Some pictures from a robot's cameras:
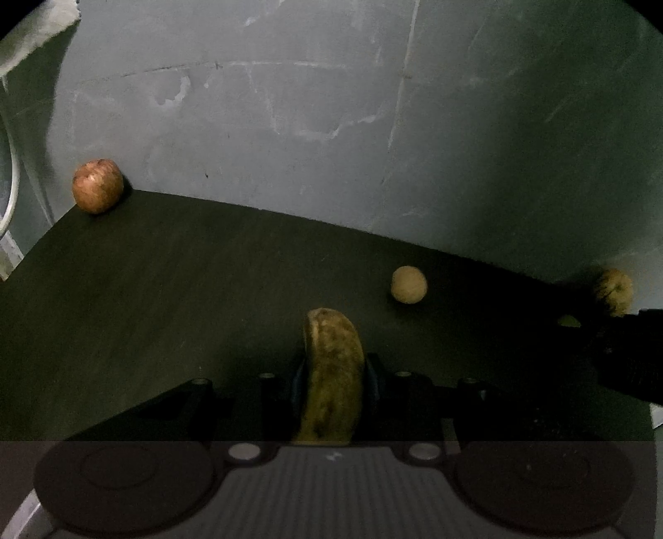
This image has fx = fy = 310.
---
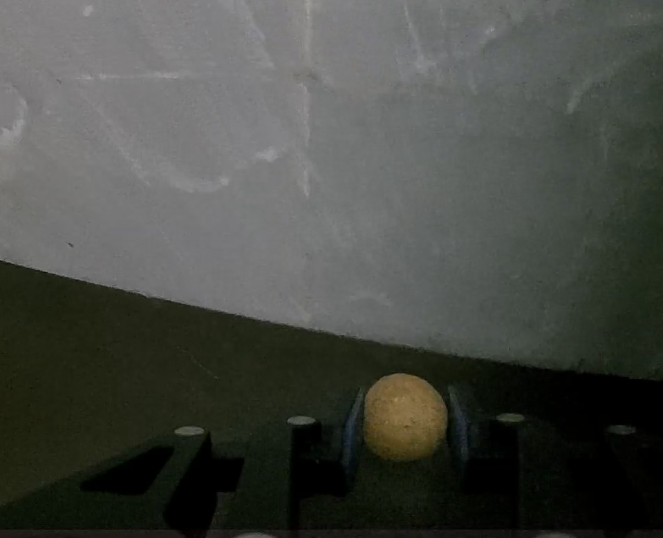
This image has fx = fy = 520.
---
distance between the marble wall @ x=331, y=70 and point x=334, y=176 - 5.0 centimeters
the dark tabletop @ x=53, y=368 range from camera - 26.3 centimeters
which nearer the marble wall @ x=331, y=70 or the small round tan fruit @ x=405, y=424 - the small round tan fruit
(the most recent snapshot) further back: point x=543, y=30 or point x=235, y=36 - point x=235, y=36
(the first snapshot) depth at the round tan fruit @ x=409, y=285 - 20.9 centimeters
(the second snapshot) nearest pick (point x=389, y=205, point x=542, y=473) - point x=542, y=473
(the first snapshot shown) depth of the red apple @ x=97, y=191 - 23.6 centimeters
